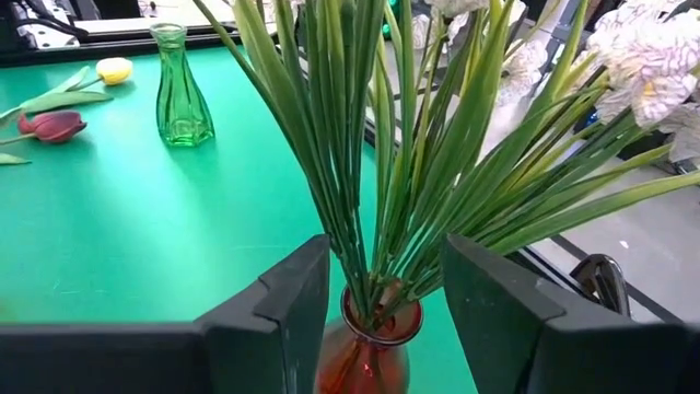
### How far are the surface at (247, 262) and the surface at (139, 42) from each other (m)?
about 0.495 m

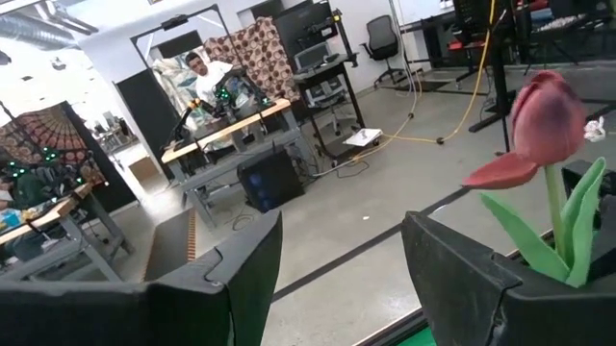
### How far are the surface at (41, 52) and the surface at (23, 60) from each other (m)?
about 0.218 m

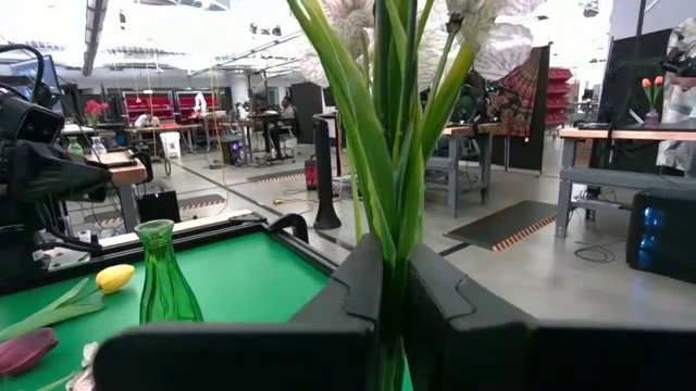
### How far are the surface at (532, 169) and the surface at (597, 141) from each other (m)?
about 2.432 m

